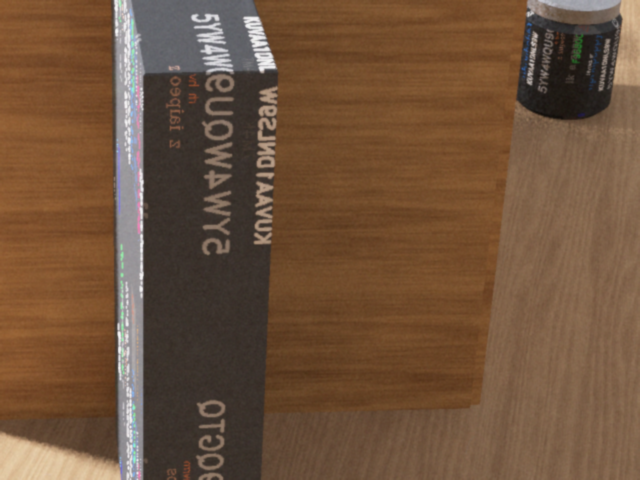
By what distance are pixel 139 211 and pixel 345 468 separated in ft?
1.001

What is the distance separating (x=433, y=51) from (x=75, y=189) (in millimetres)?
202

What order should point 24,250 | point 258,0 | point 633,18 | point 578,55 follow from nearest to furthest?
point 258,0 → point 24,250 → point 578,55 → point 633,18

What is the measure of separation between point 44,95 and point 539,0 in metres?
0.542

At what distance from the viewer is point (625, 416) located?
1.030 meters

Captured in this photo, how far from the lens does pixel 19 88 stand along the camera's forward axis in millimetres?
893

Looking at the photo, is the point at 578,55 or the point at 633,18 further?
the point at 633,18

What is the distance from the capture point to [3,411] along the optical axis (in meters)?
0.993

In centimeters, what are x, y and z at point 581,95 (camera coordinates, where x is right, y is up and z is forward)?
(20.1, 11.1, 135.0)

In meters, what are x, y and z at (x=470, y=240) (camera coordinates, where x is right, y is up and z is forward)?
(0.083, 0.000, 0.969)

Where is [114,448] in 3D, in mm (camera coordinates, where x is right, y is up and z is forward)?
(-115, -116, 979)

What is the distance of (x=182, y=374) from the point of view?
739mm

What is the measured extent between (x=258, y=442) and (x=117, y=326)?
7.21 inches

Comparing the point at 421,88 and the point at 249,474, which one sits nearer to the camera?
the point at 249,474

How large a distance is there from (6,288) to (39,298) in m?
0.019

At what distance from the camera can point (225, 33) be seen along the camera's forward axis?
0.702 m

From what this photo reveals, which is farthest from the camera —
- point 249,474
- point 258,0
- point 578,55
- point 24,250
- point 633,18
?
point 633,18

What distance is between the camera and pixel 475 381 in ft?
3.358

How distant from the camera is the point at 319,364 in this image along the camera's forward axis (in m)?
1.001

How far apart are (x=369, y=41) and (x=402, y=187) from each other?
0.089 metres

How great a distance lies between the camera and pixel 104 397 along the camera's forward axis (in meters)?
0.996

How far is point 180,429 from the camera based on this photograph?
753 mm

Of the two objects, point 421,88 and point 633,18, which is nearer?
point 421,88
